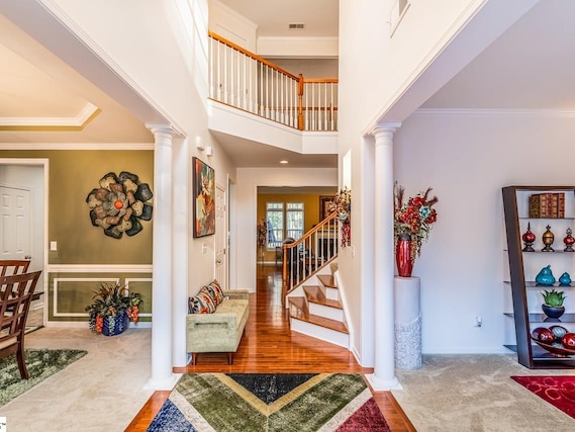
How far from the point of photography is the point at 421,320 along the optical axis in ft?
11.5

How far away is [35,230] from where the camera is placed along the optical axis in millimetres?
5330

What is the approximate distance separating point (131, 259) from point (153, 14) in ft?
11.0

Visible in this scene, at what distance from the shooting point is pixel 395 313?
3270mm

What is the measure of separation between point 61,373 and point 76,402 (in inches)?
26.2

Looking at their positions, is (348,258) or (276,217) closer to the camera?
(348,258)

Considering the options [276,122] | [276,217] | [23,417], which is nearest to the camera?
[23,417]

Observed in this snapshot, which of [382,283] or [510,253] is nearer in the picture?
[382,283]

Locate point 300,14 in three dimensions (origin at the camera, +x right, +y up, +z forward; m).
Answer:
(0.25, 3.85, 5.91)

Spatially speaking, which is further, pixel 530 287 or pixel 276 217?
pixel 276 217

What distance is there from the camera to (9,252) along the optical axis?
4.89 meters

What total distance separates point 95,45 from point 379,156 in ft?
7.70

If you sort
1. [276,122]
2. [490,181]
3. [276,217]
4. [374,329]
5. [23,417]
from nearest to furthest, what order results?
[23,417], [374,329], [490,181], [276,122], [276,217]

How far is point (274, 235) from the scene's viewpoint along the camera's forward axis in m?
12.0

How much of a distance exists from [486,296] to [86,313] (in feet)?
17.7

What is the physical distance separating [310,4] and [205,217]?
450 centimetres

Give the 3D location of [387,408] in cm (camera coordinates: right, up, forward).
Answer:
(83, -159, 257)

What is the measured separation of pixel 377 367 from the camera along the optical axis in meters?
2.96

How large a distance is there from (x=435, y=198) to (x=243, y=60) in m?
3.72

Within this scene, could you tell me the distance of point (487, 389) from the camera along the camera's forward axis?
2861mm

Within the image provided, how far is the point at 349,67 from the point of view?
13.1 feet

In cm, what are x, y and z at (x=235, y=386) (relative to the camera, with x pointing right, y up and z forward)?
(-48, -159, 286)

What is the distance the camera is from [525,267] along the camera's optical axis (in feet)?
12.2
